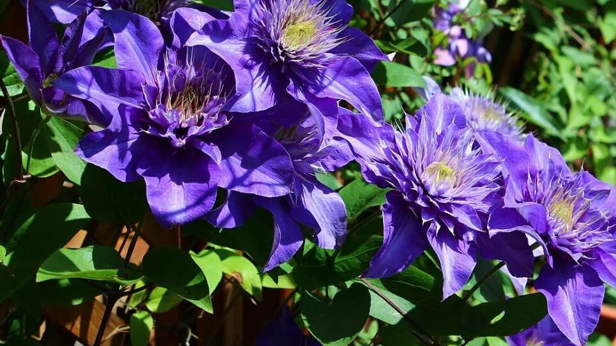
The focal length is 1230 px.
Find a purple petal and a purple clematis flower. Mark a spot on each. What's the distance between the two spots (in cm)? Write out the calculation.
Purple petal: pixel (572, 299), depth ≈ 72.4 cm
Purple clematis flower: pixel (175, 126), depth ≈ 67.9 cm
Difference in the image plane ≈ 24.8 cm
Depth difference = 72.4 − 67.9 = 4.5 cm
Straight-line distance = √(difference in the image plane² + depth difference²) = √(24.8² + 4.5²) = 25.2 cm
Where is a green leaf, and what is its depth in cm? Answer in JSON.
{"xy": [84, 265], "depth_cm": 71.5}
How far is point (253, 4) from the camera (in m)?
0.71
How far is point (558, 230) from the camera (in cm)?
73.7
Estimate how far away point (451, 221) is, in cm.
73.7
